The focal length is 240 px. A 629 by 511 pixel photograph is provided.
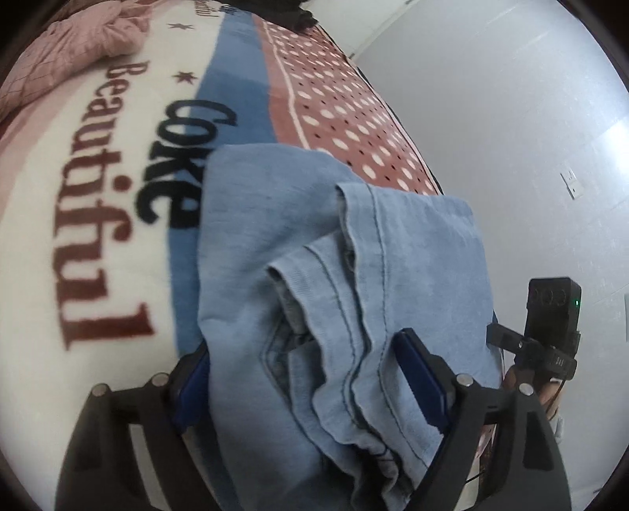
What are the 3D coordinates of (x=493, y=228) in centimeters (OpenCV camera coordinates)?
(113.0, -22.6, 118.3)

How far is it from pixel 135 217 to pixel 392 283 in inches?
5.49

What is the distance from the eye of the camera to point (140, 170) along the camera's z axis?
116 mm

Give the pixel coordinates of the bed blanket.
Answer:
[98,236]

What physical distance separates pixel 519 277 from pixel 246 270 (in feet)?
5.229

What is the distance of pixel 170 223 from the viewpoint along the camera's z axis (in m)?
0.117

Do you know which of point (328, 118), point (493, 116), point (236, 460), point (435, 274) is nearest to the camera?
point (236, 460)

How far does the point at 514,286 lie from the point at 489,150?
2.880 ft

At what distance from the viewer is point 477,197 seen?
124.9 centimetres

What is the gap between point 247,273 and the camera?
105mm

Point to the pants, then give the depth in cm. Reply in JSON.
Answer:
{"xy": [315, 275], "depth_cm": 8.9}

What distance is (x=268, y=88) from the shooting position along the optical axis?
223 mm

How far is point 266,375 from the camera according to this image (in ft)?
0.288

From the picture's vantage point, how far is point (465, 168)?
128.6 centimetres

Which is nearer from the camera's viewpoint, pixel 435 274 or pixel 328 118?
pixel 435 274

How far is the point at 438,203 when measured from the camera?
149mm

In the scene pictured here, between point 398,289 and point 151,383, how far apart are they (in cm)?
11.0

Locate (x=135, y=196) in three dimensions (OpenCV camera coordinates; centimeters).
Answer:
(-10.5, -4.0, 11.0)

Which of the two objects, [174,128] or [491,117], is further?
[491,117]
